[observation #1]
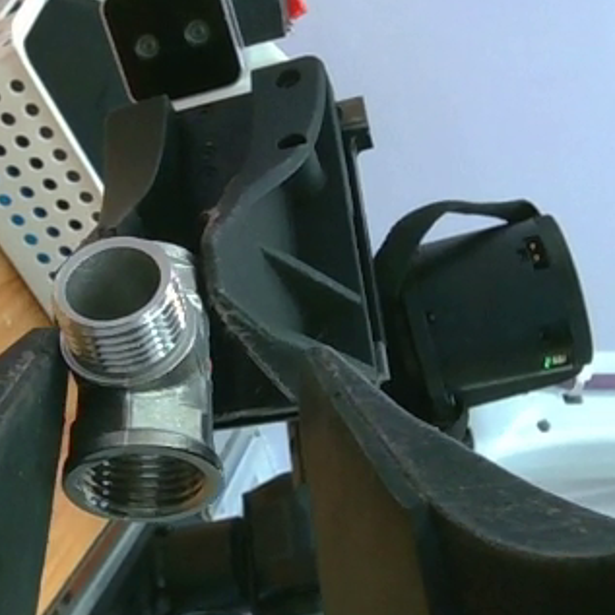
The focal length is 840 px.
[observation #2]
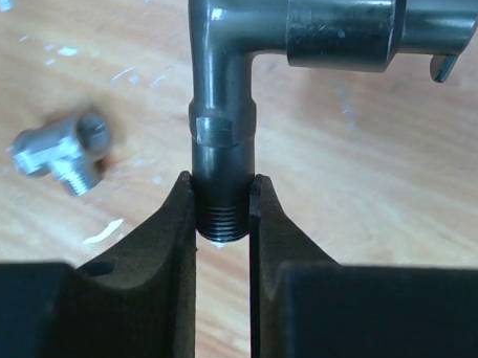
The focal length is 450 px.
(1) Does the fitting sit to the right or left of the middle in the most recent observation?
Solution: left
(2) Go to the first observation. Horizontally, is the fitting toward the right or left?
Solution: left
